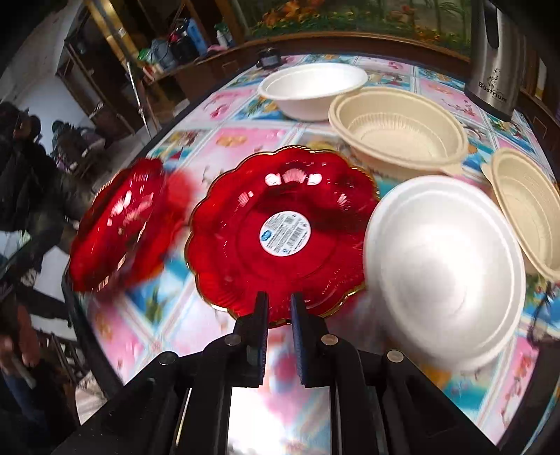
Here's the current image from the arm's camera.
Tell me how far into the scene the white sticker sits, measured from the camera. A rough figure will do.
From the viewpoint of this photo, the white sticker is 7 inches away.

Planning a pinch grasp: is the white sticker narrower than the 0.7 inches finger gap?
No

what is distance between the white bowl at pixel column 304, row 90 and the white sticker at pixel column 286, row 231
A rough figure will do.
Measured point to point, the white bowl at pixel column 304, row 90 and the white sticker at pixel column 286, row 231 are 10 inches apart.

